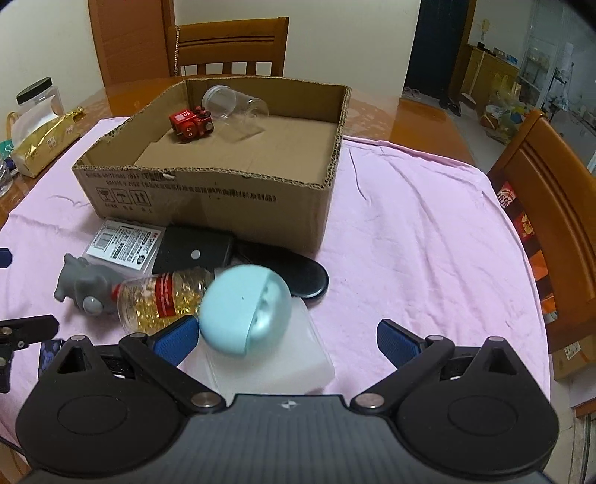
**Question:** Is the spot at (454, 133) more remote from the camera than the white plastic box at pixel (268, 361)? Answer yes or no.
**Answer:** yes

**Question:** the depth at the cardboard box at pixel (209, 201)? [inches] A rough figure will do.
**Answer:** Estimated at 8 inches.

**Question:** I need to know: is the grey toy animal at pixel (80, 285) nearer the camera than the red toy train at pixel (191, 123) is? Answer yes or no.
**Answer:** yes

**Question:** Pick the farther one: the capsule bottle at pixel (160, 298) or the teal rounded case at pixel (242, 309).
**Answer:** the capsule bottle

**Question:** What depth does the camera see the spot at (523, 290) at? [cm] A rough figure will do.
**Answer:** Estimated at 22 centimeters.

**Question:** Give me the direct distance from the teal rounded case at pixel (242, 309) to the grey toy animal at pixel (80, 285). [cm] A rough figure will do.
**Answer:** Close to 13 centimeters.

